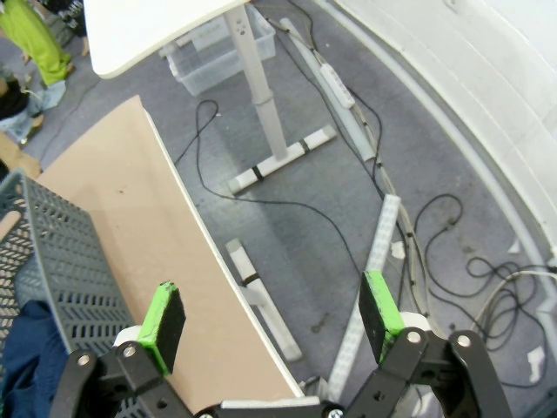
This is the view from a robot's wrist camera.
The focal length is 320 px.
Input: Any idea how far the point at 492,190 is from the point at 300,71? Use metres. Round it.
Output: My estimate is 1.0 m.
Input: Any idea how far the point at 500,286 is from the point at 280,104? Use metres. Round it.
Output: My estimate is 1.2 m.
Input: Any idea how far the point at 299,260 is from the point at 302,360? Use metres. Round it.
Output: My estimate is 0.4 m.
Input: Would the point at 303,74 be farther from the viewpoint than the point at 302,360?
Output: yes
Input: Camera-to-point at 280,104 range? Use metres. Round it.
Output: Maybe 1.4 m.
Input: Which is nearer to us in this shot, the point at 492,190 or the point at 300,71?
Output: Looks like the point at 492,190.
